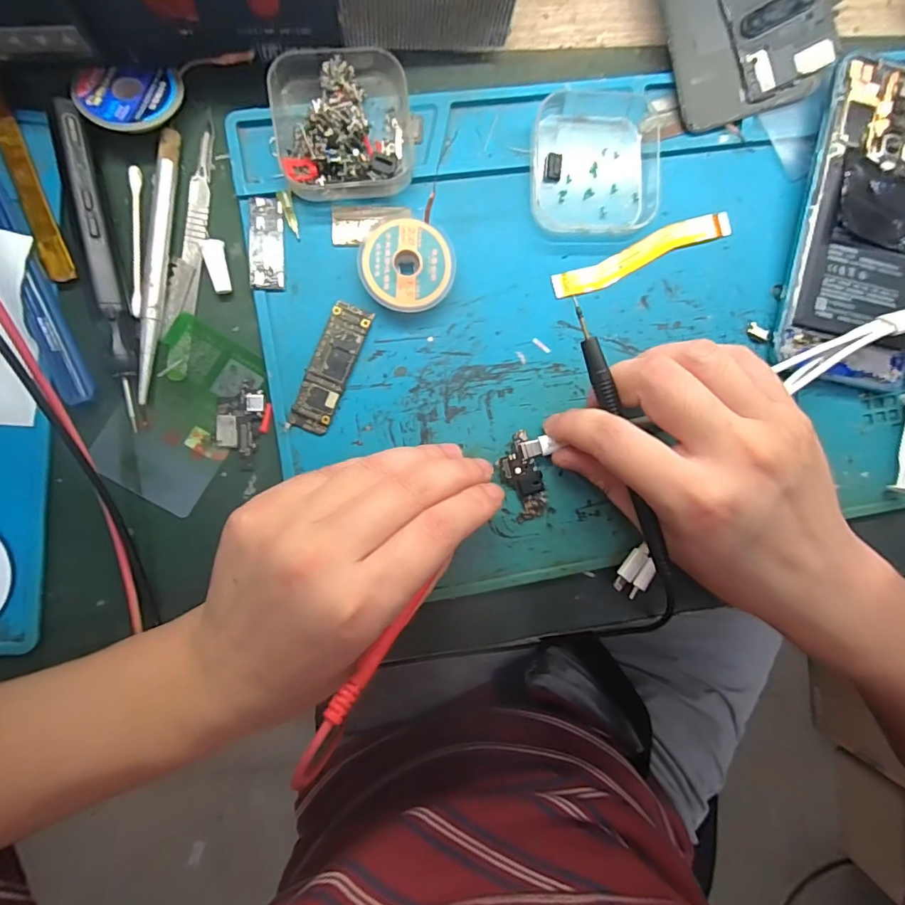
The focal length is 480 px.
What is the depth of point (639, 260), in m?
0.250
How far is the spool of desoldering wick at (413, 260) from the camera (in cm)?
23.5
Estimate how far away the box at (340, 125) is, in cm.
22.6
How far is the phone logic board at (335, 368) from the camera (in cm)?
23.5
